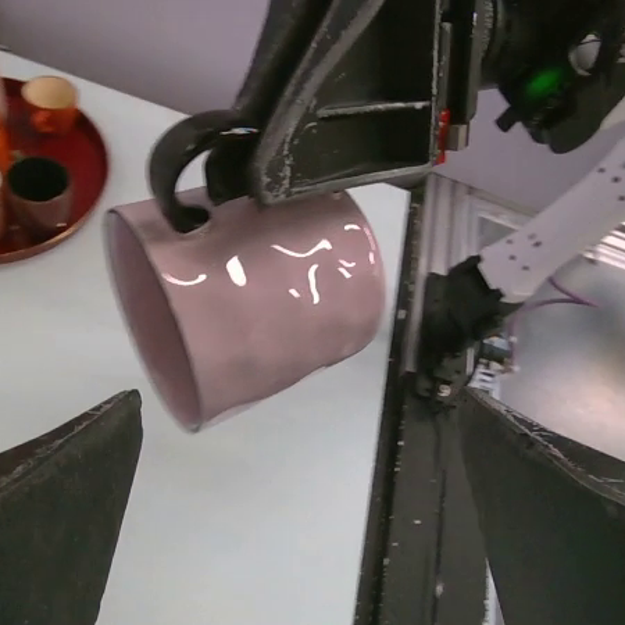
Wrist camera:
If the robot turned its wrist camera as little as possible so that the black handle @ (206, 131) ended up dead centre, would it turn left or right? left
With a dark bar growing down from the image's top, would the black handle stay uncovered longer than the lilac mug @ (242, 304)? no
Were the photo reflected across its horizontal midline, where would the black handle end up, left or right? left
